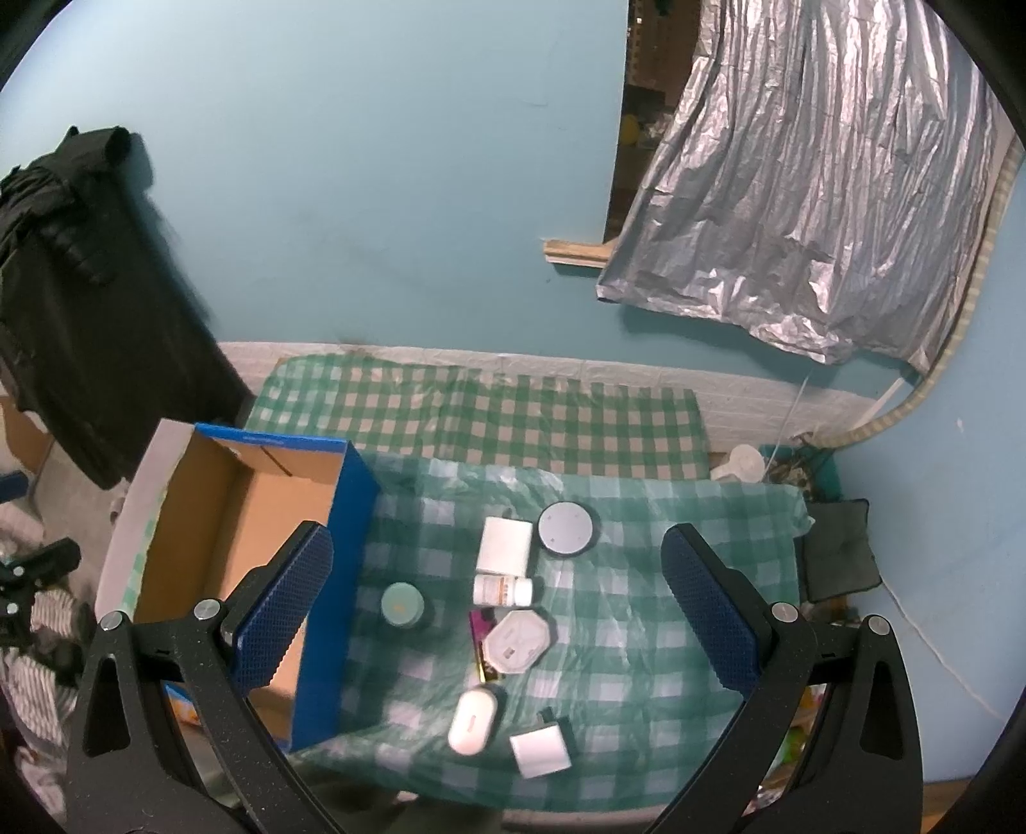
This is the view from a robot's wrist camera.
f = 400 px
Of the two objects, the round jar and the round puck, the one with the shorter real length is the round jar.
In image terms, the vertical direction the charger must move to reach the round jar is up.
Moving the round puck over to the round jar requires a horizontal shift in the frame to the left.
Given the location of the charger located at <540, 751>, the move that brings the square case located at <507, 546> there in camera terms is 1 inch to the right, 7 inches down and 5 inches back.
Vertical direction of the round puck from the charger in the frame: up
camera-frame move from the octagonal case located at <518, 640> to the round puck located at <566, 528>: 2 inches to the right, 4 inches up and 2 inches forward
